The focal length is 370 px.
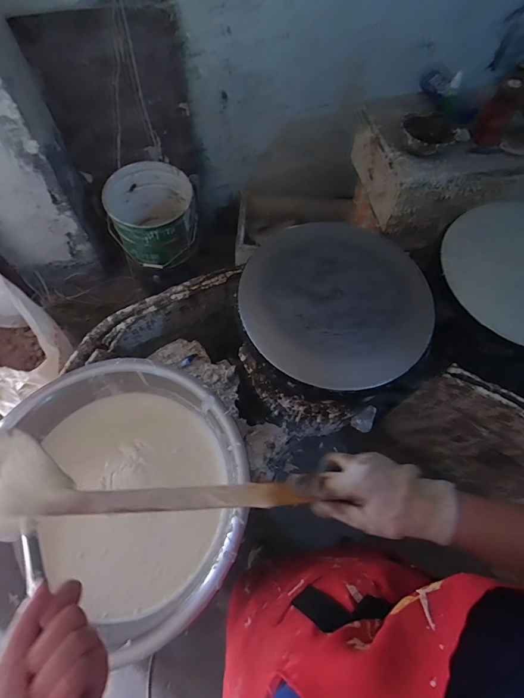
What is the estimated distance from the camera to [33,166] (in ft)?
4.00

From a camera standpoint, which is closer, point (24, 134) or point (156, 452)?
point (156, 452)

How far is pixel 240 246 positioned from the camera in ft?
5.12

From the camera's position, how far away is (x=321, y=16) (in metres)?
1.16

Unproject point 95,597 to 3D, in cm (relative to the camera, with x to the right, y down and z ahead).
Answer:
(-30.3, 45.3, 67.4)

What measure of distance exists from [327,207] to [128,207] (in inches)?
35.26

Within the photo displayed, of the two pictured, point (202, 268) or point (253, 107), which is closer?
point (253, 107)

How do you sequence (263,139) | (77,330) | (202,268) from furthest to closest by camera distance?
(202,268) → (263,139) → (77,330)

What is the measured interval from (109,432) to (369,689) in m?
0.69

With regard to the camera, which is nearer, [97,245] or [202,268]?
[97,245]

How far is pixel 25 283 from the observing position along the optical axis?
65.37 inches

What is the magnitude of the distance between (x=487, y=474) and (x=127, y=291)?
168.4cm

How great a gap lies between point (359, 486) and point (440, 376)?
1.810 ft

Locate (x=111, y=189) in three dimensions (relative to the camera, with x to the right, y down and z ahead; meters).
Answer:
(-0.544, -0.579, 1.338)

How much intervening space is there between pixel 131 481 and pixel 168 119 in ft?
4.09

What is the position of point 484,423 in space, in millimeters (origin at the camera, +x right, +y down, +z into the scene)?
(551, 183, 913)

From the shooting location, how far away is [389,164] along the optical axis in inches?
38.99

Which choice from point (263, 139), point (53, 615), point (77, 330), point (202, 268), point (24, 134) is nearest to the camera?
point (53, 615)

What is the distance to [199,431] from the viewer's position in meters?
0.80

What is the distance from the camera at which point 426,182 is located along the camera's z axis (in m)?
0.95

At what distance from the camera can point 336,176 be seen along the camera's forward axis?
1.66 metres

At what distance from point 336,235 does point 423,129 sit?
1.691ft

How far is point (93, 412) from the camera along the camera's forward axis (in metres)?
0.81
